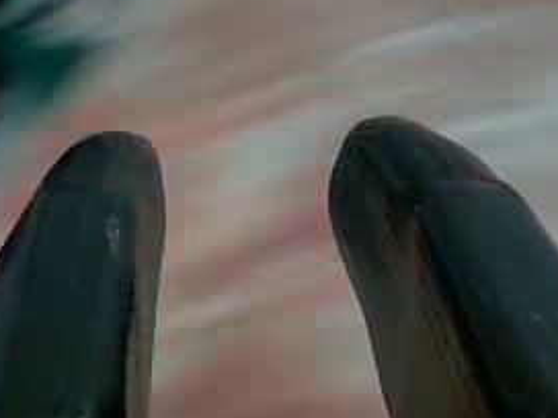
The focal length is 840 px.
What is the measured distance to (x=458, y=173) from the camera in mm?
82

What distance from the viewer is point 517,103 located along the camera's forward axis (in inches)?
11.60

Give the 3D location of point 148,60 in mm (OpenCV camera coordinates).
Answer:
(-59, -68, 377)

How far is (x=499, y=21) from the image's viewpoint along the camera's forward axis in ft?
1.101

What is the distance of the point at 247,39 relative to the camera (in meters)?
0.368

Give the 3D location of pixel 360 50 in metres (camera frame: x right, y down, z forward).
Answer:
(0.033, -0.065, 0.341)

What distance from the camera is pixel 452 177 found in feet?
0.265

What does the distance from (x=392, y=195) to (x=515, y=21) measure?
274mm

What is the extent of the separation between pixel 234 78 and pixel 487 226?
0.919 ft

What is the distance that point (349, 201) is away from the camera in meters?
0.099

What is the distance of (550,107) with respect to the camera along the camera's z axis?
289 millimetres

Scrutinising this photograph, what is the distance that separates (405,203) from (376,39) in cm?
27.5

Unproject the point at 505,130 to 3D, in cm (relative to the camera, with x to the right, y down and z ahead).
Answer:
(7.5, -2.7, 28.5)

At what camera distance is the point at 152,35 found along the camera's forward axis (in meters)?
0.395

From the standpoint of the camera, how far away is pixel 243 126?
317 millimetres

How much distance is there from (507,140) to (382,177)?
20.6 centimetres
